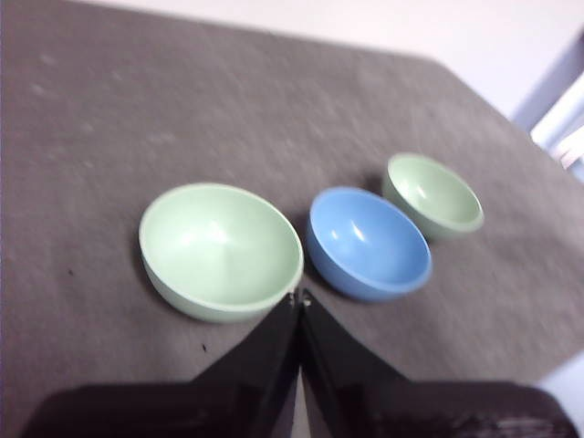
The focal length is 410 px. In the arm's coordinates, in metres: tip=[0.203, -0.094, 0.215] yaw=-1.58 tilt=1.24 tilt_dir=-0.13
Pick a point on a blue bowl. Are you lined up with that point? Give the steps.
Blue bowl: at (370, 243)
Where the gripper would land if lowered straight down: below the picture
Error right in the picture ≈ 0.156 m
Error up in the picture ≈ 0.276 m
Picture right, in the arm's axes = (cos(yaw), sin(yaw)) = (cos(-1.58), sin(-1.58)) = (-0.009, -1.000)
Picture up, in the arm's axes = (-sin(yaw), cos(yaw)) = (1.000, -0.009)
Move = error right * picture right + error up * picture up = 0.156 * (-0.009, -1.000) + 0.276 * (1.000, -0.009) = (0.275, -0.158) m
Target = tip + move = (0.203, -0.094) + (0.275, -0.158) = (0.478, -0.252) m
Length of the move = sqrt(0.275^2 + (-0.158)^2) = 0.317 m
Lined up (within 0.02 m)? 0.317 >= 0.02, so no
